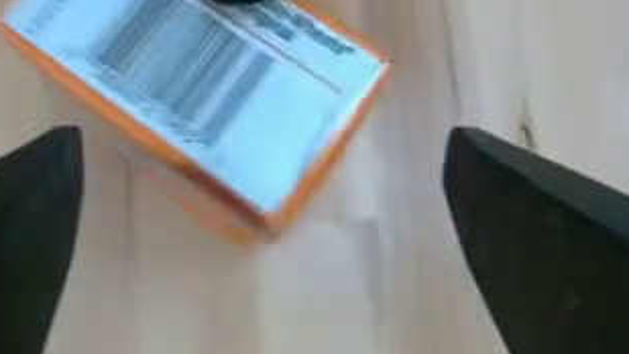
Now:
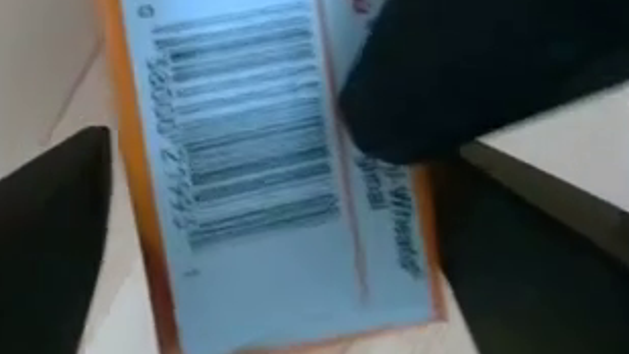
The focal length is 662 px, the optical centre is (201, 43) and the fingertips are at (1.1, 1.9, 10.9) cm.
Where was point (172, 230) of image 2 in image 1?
[187, 147]
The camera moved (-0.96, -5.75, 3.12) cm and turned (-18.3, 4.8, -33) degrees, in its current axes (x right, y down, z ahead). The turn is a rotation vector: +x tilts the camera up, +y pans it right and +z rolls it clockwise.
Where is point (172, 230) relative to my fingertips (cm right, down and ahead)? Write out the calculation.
In image 1: (187, 147)
Lens distortion: small
Corrected for the turn = (187, 147) rotated by (18.3, -4.8, 33) degrees = (139, -96)
Parallax in y = -96 - 230 = -326 px
Pixels from centre = -96 - 43 = -139 px
Depth = (focal length * move down - pixels from centre * move ahead) / parallax = (662 * (-5.75) - (-139) * 3.12) / (-326) = (-3806.5 - (-433.68)) / (-326) = -3372.82 / (-326) = 10.3 cm
Right of the camera = (x - centre x) * depth / focal length = (172 - 201) * 10.3 / 662 = -0.5 cm
Down from the camera = (y - centre y) * depth / focal length = (230 - 43) * 10.3 / 662 = 2.9 cm
Offset = (right, down, depth) - fingertips = (-0.5, 2.9, 10.3) - (1.1, 1.9, 10.9) = (-1.6, 1.0, -0.6) cm
If I closed now, would that point be between the fingertips? yes
